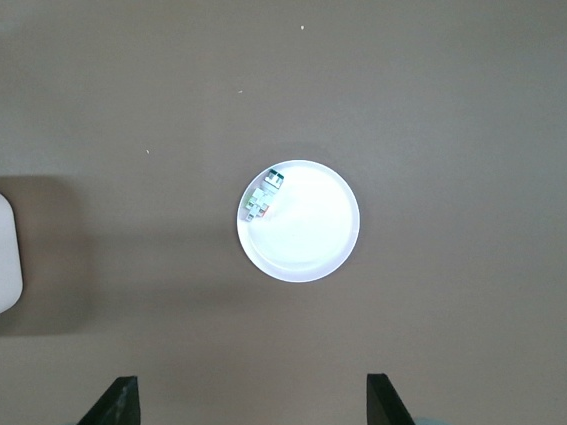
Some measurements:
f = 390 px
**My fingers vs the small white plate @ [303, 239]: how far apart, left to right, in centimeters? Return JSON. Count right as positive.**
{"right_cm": 5.4}

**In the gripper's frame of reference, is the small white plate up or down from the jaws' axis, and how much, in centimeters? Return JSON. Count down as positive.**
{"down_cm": -1.2}

